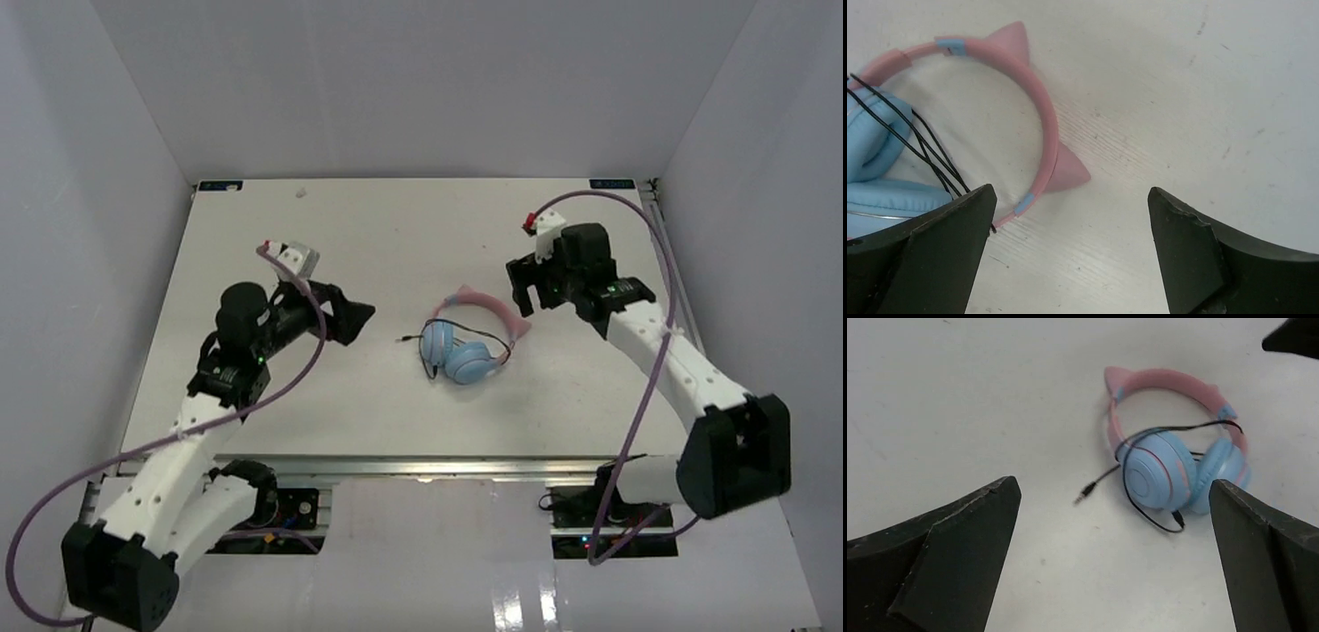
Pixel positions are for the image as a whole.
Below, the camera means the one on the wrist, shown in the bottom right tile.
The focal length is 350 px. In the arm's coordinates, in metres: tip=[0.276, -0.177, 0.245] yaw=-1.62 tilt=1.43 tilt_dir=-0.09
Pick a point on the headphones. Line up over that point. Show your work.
Headphones: at (1172, 470)
Spot straight below the gripper: (1052, 580)
Gap right in the image ≈ 0.099 m
Gap up in the image ≈ 0.099 m
Image right, in the arm's axes = (cos(yaw), sin(yaw)) = (cos(-1.62), sin(-1.62)) = (-0.049, -0.999)
Image up, in the arm's axes = (-sin(yaw), cos(yaw)) = (0.999, -0.049)
Move = gap right * image right + gap up * image up = 0.099 * (-0.049, -0.999) + 0.099 * (0.999, -0.049) = (0.094, -0.104) m
Target = tip + move = (0.276, -0.177) + (0.094, -0.104) = (0.370, -0.281) m
Length of the move = sqrt(0.094^2 + (-0.104)^2) = 0.140 m
Already lined up (within 0.02 m)? 0.140 >= 0.02, so no
